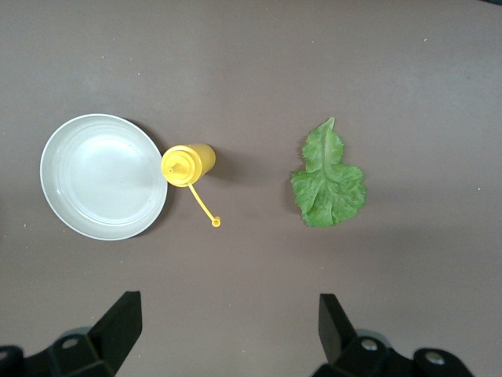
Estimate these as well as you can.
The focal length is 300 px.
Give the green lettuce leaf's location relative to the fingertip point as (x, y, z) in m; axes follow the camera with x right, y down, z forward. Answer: 0.129, -0.061, 0.311
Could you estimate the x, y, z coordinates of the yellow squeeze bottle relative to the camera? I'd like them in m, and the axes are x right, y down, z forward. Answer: -0.074, -0.030, 0.335
